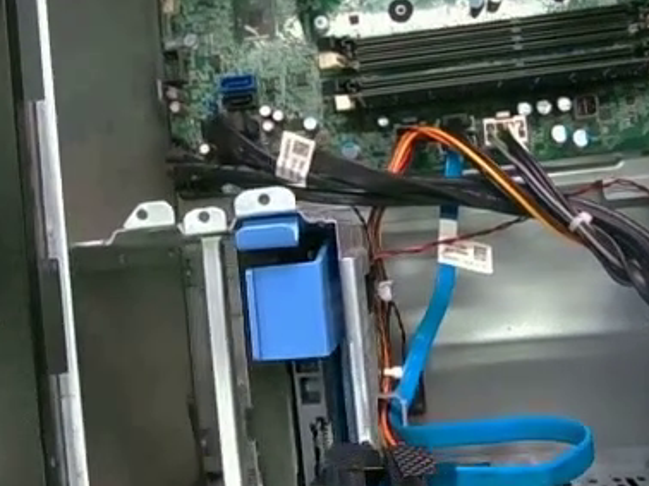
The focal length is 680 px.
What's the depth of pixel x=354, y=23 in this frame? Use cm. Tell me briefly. 32.8 centimeters or so.
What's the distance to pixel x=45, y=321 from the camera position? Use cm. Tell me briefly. Close to 19.0 centimeters.
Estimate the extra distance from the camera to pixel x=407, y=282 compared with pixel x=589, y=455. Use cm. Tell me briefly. 15.9 centimeters, approximately.
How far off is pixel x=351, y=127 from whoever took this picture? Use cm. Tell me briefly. Approximately 33.0 centimeters.
